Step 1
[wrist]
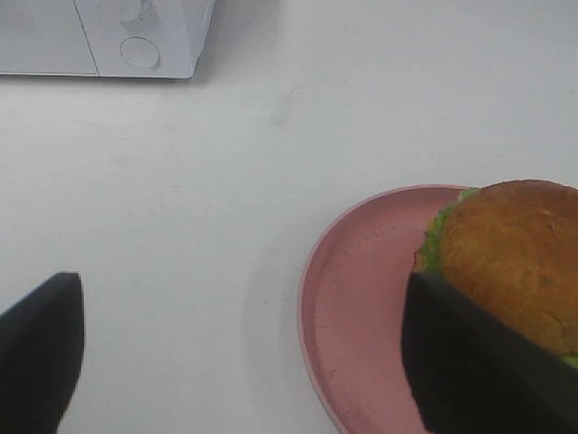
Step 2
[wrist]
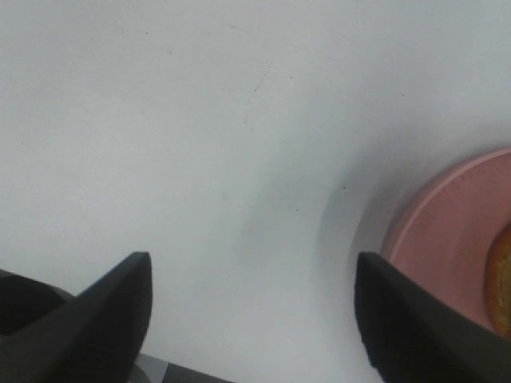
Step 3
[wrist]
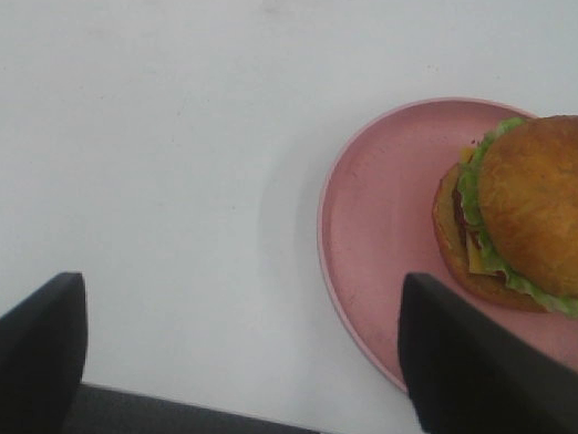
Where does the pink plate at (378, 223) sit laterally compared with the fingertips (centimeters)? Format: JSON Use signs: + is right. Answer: {"right_cm": 9.4}
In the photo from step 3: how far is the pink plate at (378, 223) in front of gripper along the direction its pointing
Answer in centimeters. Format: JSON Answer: {"value_cm": 22.9}
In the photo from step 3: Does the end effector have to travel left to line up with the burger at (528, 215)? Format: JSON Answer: {"value": false}
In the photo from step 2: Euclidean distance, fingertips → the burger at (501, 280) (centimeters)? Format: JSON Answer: {"value_cm": 22.1}
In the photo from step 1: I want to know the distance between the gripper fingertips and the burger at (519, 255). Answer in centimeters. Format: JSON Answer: {"value_cm": 21.6}
